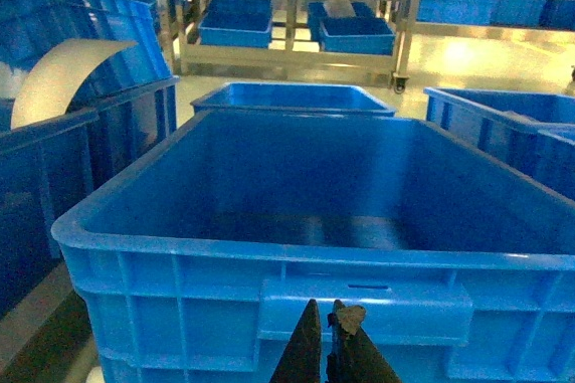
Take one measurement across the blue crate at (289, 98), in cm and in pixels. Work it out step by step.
Physical size ≈ 32.1 cm
Opposite edges: (200, 97), (379, 100)
Size in pixels = √((379 - 200)² + (100 - 97)²) = 179 px
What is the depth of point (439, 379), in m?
0.230
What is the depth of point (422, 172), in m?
0.532
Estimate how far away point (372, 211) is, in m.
0.620
